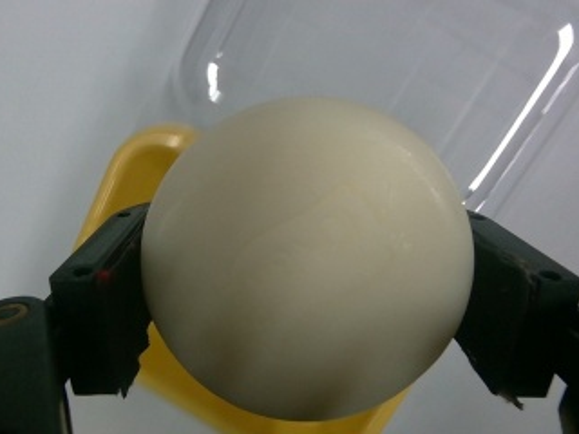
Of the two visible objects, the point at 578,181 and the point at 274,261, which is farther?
the point at 578,181

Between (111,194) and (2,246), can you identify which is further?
(2,246)

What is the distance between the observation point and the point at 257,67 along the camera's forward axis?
160mm

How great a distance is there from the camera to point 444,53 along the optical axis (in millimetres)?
154

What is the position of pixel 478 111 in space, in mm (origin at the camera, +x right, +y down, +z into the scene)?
(72, -41, 156)

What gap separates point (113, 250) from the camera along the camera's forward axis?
2.89 inches

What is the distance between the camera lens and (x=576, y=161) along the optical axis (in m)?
0.157

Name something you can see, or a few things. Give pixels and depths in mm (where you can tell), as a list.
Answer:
- cream-white ball (306, 259): 68 mm
- clear lid (417, 82)

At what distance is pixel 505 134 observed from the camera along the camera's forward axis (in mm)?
157

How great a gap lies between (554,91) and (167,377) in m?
0.202

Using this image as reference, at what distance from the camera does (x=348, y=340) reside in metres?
0.071

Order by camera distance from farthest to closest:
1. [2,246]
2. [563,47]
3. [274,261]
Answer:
[2,246] > [563,47] > [274,261]

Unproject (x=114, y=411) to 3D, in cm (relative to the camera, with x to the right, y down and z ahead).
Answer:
(-8.9, 9.9, 19.2)

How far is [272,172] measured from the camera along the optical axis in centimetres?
6.8

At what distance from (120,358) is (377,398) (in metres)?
0.048

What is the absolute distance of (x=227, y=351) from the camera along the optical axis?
0.073 meters

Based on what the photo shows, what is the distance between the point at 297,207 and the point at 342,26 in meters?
0.116

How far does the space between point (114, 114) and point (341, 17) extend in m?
0.104
